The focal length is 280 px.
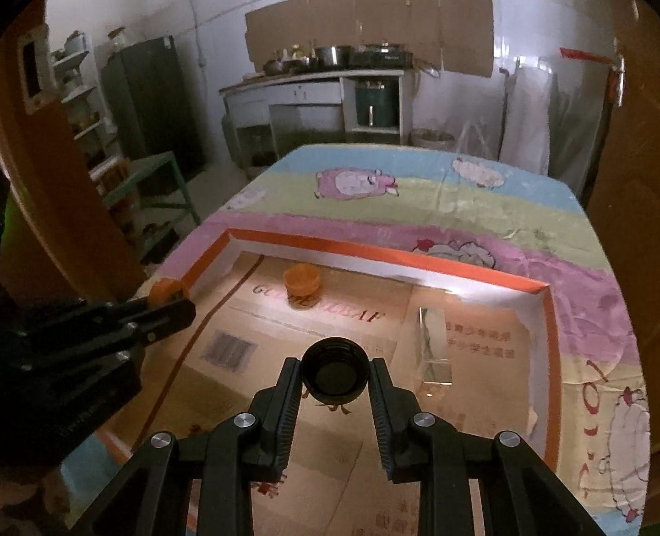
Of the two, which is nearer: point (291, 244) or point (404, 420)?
point (404, 420)

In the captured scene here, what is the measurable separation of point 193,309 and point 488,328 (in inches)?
8.08

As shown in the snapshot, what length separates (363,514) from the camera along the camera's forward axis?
0.109 meters

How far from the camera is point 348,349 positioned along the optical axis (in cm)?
12.3

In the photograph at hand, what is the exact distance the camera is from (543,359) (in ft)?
0.476

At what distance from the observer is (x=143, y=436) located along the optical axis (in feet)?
0.486

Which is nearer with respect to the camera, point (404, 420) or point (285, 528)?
point (404, 420)

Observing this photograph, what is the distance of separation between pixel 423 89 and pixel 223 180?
1.674 meters

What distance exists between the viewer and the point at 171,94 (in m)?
1.927

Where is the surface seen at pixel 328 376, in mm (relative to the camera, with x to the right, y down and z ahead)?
(-1, 49, 122)

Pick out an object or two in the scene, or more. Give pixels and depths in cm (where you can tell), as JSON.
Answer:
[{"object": "pastel sheep-print cloth", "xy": [434, 186], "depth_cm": 35.8}, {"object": "kitchen counter", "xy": [319, 85], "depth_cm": 135.1}, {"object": "green stool", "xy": [153, 163], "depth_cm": 119.3}, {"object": "black cap", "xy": [335, 376], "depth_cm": 12.2}, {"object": "clear rectangular block", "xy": [434, 346]}]

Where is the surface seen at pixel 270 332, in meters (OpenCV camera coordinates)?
(-0.045, 0.049, 0.207)

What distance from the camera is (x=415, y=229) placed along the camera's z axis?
0.944ft

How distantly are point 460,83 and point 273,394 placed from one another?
199.6 cm

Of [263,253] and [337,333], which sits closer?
[337,333]

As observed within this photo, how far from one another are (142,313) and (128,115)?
2535 millimetres

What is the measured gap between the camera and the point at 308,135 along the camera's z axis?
1.836 metres

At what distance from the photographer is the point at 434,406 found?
150 millimetres
